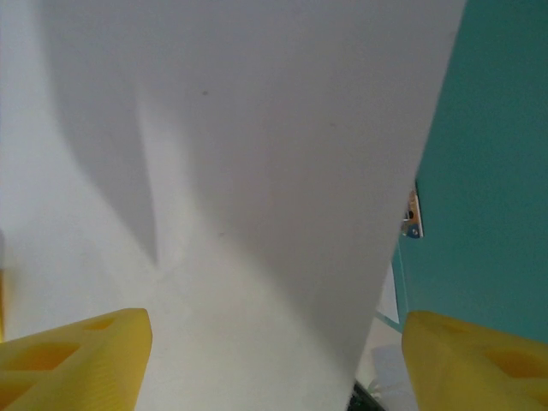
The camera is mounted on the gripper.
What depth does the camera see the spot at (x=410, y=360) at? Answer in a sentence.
The spot at (x=410, y=360) has a depth from the camera of 9.0 centimetres.

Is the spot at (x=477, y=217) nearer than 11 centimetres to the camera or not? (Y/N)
N

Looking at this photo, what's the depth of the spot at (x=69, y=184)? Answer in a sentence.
The spot at (x=69, y=184) lies at roughly 16.6 centimetres from the camera.

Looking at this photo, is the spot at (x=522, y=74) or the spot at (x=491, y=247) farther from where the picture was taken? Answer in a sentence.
Of the spot at (x=522, y=74) and the spot at (x=491, y=247), the camera is farther from the spot at (x=491, y=247).

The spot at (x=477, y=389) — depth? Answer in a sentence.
The depth of the spot at (x=477, y=389) is 6.2 centimetres.

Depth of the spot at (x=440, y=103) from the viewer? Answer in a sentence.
The z-distance from the camera to the spot at (x=440, y=103) is 23.2 centimetres.

